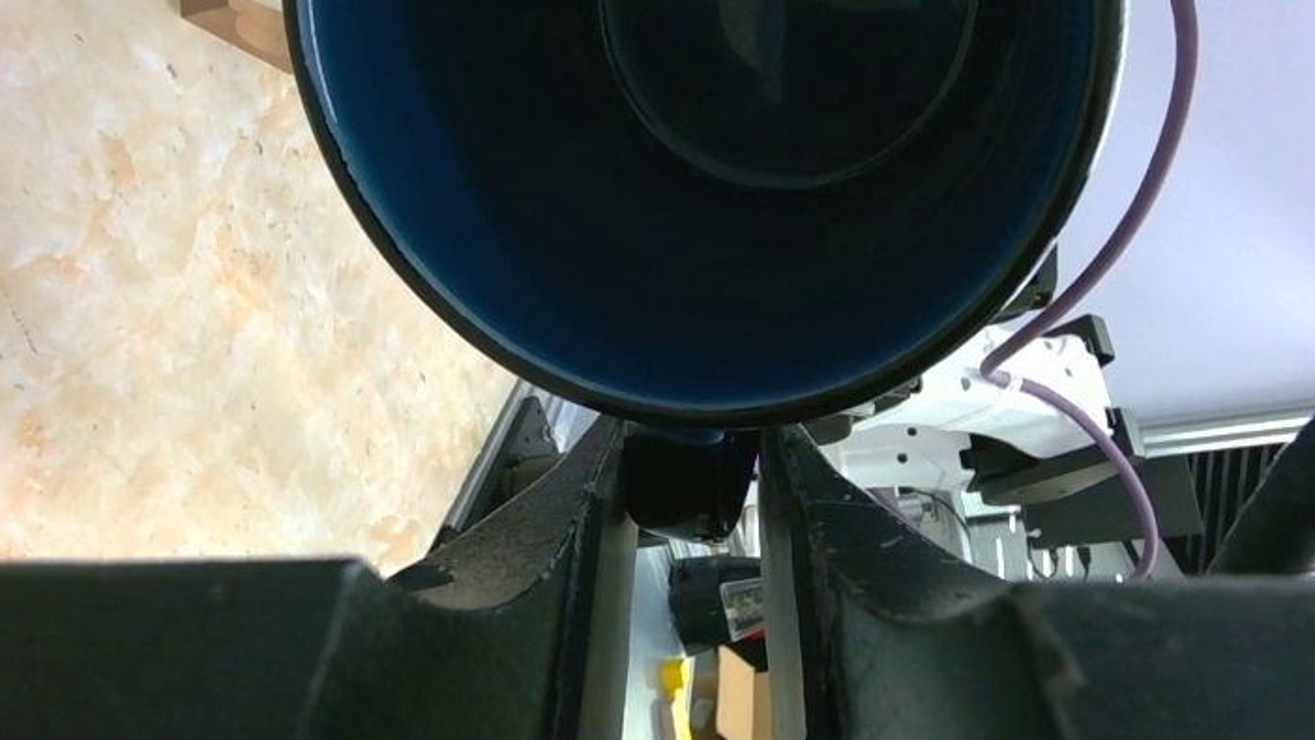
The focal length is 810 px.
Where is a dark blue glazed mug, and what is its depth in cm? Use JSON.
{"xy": [709, 96], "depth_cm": 14.6}
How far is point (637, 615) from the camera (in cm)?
87.9
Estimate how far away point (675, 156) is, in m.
0.153
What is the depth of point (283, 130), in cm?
42.6
